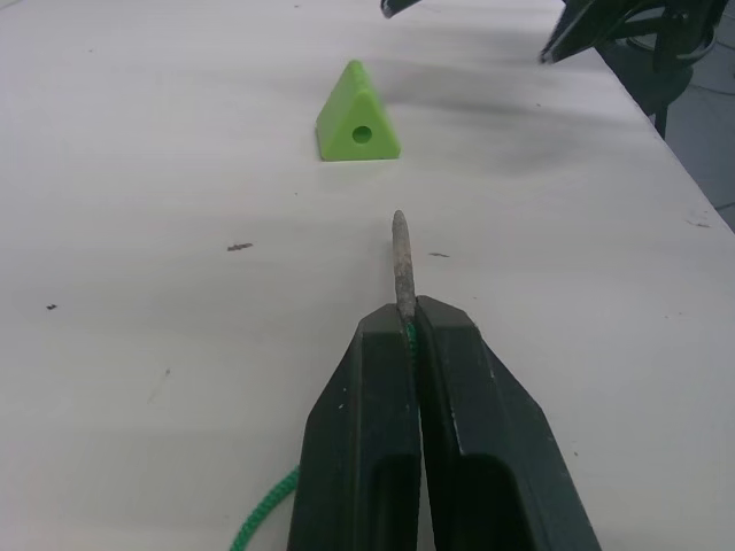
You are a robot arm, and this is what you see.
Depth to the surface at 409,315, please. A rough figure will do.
Approx. 9 cm

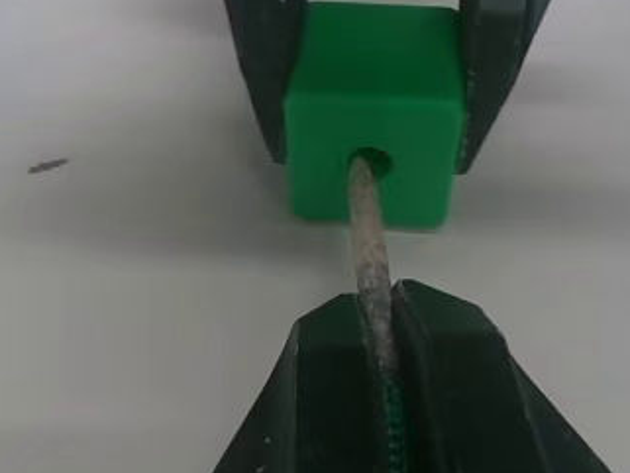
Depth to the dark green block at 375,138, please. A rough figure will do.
Approx. 12 cm

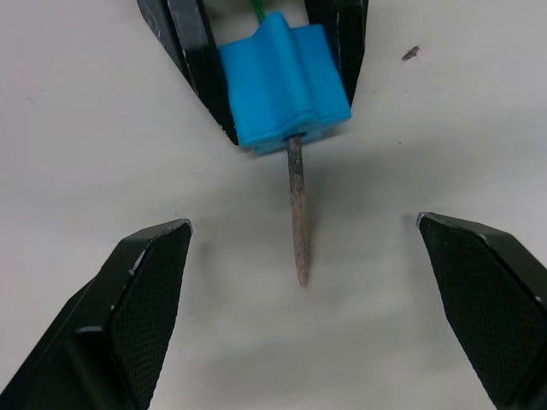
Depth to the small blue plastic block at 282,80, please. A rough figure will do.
Approx. 9 cm

